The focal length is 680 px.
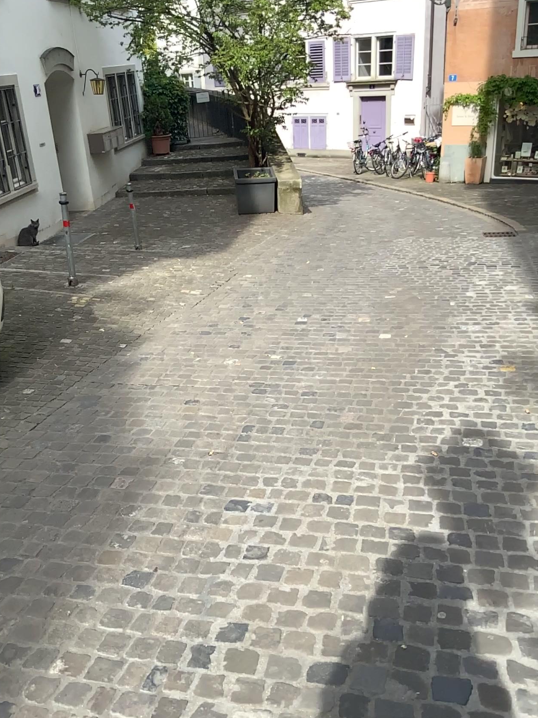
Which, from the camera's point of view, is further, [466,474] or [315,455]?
[315,455]

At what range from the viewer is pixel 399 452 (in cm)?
316

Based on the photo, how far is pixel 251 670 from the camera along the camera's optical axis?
6.37 ft

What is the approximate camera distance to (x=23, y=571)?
8.00 ft

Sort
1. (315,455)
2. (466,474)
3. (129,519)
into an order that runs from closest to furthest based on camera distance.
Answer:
1. (129,519)
2. (466,474)
3. (315,455)

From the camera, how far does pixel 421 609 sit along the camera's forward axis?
215cm

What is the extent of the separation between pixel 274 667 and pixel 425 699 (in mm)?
419

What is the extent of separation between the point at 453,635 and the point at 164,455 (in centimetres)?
167

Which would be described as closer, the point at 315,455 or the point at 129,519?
the point at 129,519

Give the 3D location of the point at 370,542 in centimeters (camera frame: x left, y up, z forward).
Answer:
(-37, -67, 251)

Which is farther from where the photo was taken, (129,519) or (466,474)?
(466,474)

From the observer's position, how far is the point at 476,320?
16.5 ft

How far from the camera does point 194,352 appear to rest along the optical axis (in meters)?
4.69

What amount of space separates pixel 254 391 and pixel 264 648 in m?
2.08

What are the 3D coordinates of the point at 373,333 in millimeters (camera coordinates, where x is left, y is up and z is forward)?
(-743, 180, 4873)

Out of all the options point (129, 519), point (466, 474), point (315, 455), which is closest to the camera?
point (129, 519)

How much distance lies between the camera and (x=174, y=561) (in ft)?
8.07

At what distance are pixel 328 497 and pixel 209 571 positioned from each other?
647mm

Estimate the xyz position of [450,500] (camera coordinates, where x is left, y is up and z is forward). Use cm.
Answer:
(-72, -56, 274)

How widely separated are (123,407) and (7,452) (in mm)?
707

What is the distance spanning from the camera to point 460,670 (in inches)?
75.1

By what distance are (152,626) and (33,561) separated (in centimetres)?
61

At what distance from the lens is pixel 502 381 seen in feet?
12.9
